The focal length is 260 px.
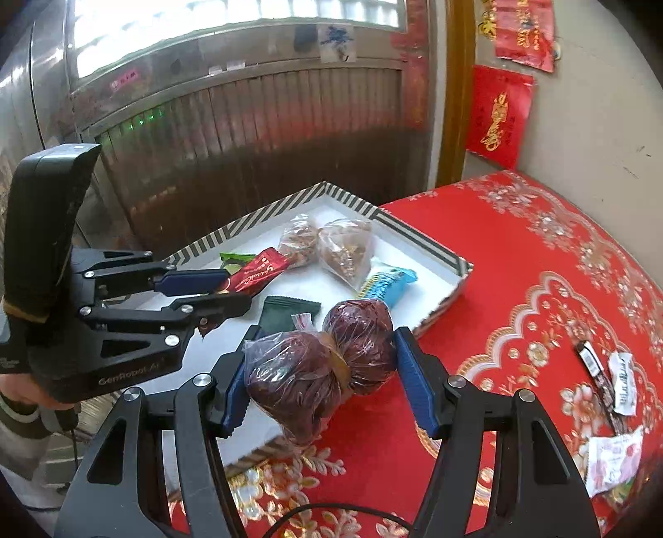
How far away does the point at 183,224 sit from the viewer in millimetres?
408

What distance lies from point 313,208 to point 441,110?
0.470 m

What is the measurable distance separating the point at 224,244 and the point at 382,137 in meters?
0.432

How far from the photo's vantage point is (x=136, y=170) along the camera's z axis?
0.303 meters

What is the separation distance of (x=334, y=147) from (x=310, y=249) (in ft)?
1.054

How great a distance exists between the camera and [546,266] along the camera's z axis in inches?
9.65

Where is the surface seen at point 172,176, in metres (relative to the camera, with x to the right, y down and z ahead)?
(-0.261, -0.157, 0.348)

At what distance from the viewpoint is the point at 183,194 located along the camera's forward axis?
37.7 cm

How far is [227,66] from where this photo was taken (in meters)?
0.274

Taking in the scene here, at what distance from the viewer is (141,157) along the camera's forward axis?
0.297 metres

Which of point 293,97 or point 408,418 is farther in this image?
point 293,97

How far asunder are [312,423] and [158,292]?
0.254 meters

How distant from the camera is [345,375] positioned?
0.309 ft

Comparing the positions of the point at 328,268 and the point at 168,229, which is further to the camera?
the point at 168,229

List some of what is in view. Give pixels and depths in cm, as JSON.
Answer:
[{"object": "red desk cloth", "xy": [518, 265], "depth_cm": 25.1}, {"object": "date bag", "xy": [319, 364], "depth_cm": 8.8}]

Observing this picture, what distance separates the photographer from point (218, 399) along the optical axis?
6.8 centimetres

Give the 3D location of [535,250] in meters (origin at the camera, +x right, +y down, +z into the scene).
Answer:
(0.288, -0.027, 0.267)

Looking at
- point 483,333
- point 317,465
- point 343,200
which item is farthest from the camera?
point 343,200
